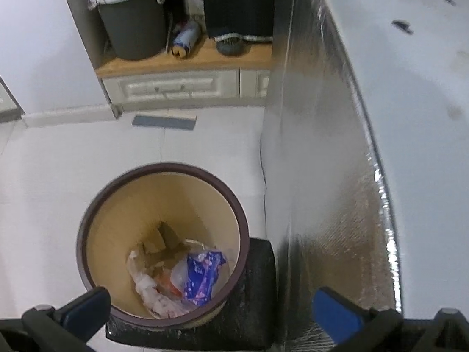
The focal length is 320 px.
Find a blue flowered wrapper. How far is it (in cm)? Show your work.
Position in the image: (204, 265)
Opposite edges: (189, 301), (209, 251)
Size in the image = √((209 - 189)² + (301 - 251)²) = 54 px
Actual size ≈ 10.4 cm
Distance from the camera = focal length · actual size / size in the image = 320 · 10.4 / 54 = 61.6 cm
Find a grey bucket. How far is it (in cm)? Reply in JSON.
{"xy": [131, 8], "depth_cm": 79.5}
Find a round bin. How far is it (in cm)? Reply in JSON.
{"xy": [181, 196], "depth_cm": 53.6}
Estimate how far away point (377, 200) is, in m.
0.185
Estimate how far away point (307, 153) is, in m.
0.400
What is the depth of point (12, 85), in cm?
101.4
